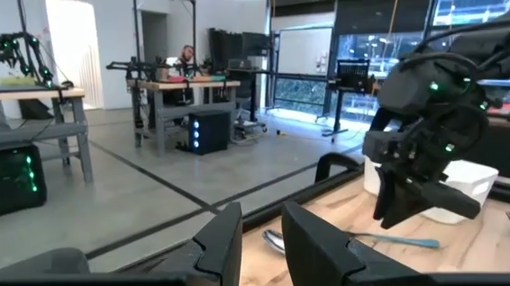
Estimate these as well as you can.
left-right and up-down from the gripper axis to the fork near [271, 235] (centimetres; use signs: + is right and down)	(3.9, 17.5)
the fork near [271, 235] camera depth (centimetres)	40.6
